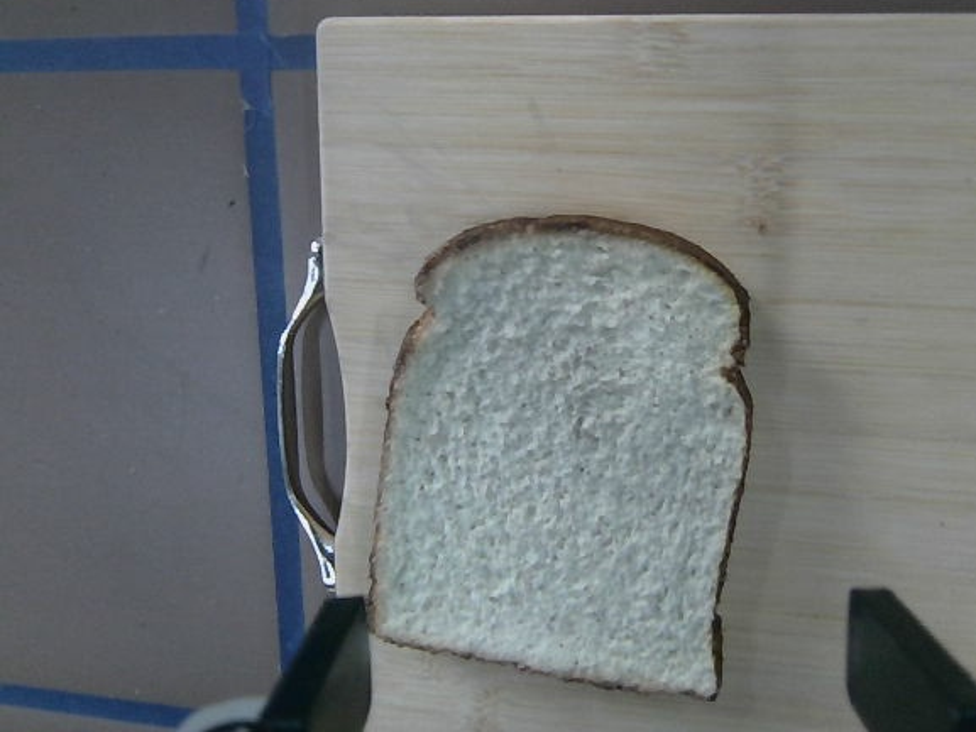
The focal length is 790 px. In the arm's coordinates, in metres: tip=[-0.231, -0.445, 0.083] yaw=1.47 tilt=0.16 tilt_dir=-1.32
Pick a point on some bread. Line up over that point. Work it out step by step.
Bread: pixel (569, 403)
Where the gripper would land: (621, 505)
Error right in the image ≈ -0.013 m
Error up in the image ≈ 0.030 m
Image right, in the arm's axes = (cos(yaw), sin(yaw)) = (cos(1.47), sin(1.47)) = (0.101, 0.995)
Image up, in the arm's axes = (-sin(yaw), cos(yaw)) = (-0.995, 0.101)
Move = error right × image right + error up × image up = -0.013 × (0.101, 0.995) + 0.030 × (-0.995, 0.101) = (-0.031, -0.010) m
New position = tip + move = (-0.231, -0.445) + (-0.031, -0.010) = (-0.262, -0.455) m
Distance to move = √((-0.031)² + (-0.010)²) = 0.033 m
Lined up already (within 0.02 m)? 0.033 ≥ 0.02, so no
